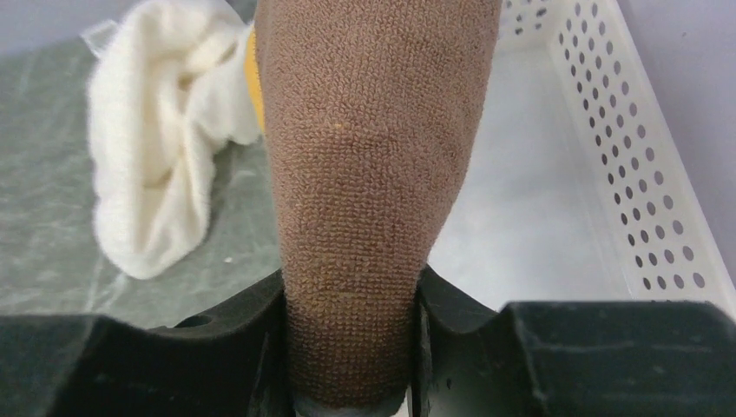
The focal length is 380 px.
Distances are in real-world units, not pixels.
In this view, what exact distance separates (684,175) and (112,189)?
1.256 feet

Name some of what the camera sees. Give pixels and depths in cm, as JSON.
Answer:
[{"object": "white perforated basket", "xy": [607, 156], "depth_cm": 26.3}, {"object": "rolled brown towel", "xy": [372, 174], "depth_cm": 9.0}]

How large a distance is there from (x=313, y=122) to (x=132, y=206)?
0.851ft

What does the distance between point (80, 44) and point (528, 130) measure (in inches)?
18.35

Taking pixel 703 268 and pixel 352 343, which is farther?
pixel 703 268

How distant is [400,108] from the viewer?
9.3cm

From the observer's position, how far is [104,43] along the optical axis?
31.5 cm

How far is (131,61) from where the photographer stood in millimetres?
277

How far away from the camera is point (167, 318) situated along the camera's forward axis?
315 millimetres

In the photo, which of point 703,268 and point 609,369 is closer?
point 609,369

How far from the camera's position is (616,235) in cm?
26.9

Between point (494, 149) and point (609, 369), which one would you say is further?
point (494, 149)

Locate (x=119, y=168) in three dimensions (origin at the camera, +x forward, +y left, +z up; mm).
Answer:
(283, 194, 29)

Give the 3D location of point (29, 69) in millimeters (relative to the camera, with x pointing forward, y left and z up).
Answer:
(404, 373, 149)

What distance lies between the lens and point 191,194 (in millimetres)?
309

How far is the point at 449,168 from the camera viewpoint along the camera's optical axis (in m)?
0.10

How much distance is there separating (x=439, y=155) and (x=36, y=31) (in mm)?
507

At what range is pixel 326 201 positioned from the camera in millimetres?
90
